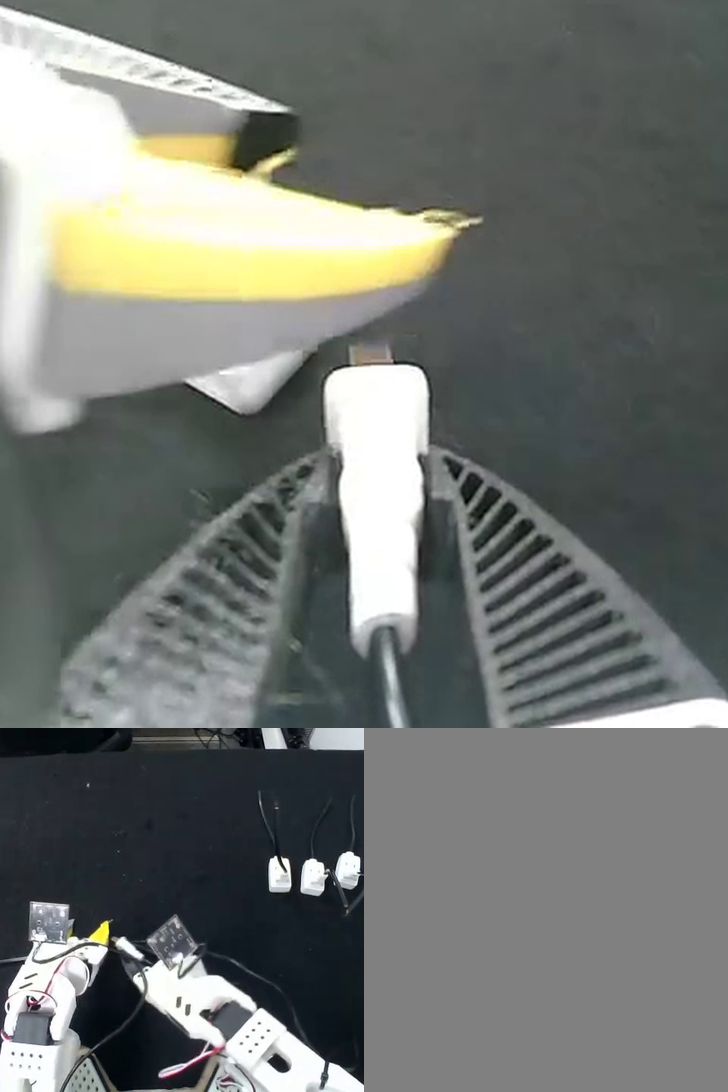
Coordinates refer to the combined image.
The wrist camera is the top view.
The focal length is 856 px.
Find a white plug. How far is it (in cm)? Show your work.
Pixel: (376, 477)
Edge pixels: (376, 364), (376, 631)
Size in the image = 631 - 364 = 267 px
Actual size: about 3.8 cm
Distance = focal length * actual size / size in the image = 856 * 3.8 / 267 = 12.2 cm
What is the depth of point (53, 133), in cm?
9.4
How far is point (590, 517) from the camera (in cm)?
18.5
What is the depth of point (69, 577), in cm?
18.5
